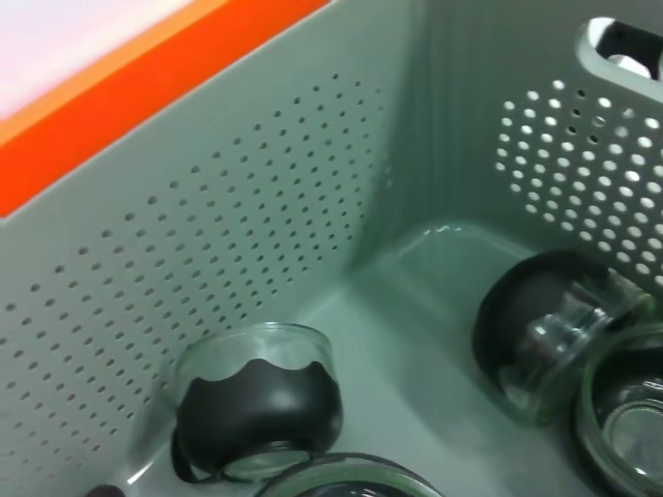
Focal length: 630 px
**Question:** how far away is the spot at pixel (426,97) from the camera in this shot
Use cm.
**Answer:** 30.1 cm

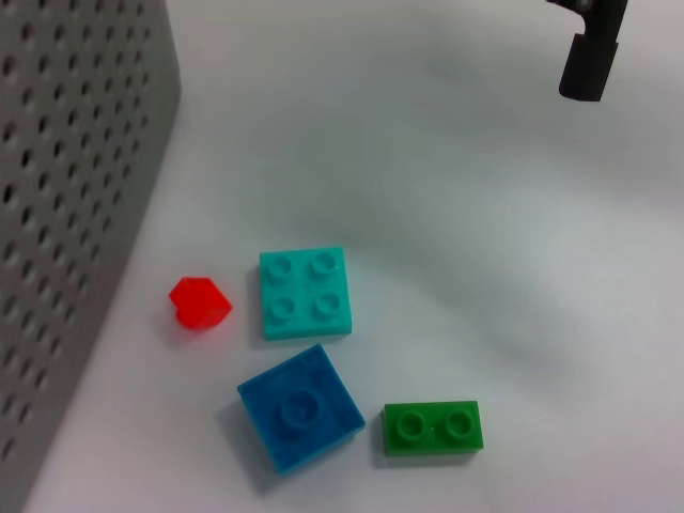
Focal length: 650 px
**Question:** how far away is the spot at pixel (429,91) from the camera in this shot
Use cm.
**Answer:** 28.5 cm

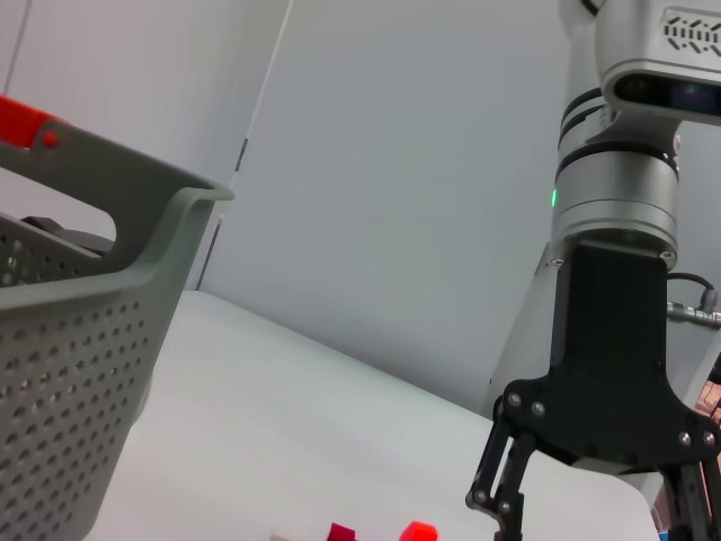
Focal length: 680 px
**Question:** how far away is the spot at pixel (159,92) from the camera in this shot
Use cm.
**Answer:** 68.1 cm

